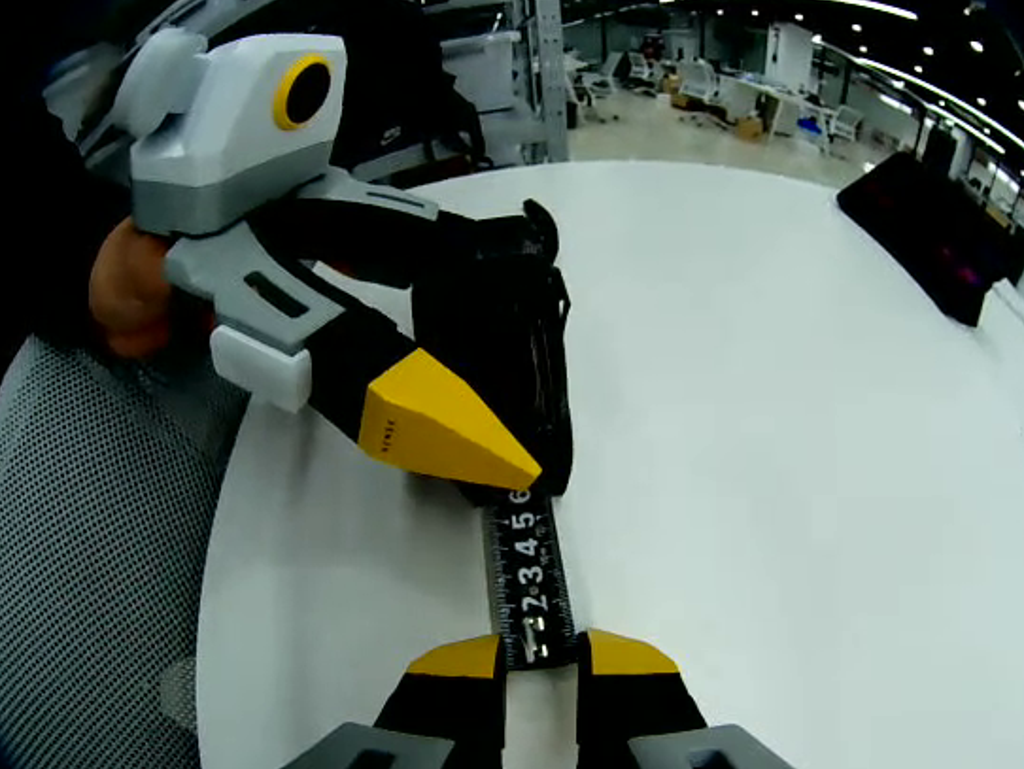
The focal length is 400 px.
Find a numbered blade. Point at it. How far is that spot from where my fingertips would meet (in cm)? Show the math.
Where the fingertips would meet: at (554, 618), depth ≈ 12.5 cm
Numbered blade: at (528, 582), depth ≈ 12.8 cm
Ahead = object depth − fingertip depth = 12.8 − 12.5 = 0.3 cm
Right of the fingertips ≈ -0.9 cm
Down from the fingertips ≈ -1.3 cm
Distance = √(ahead² + right² + down²) = √(0.3² + (-0.9)² + (-1.3)²) = 1.6 cm
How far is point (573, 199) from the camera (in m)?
0.31
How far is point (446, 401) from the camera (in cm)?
11.2
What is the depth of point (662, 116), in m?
2.78
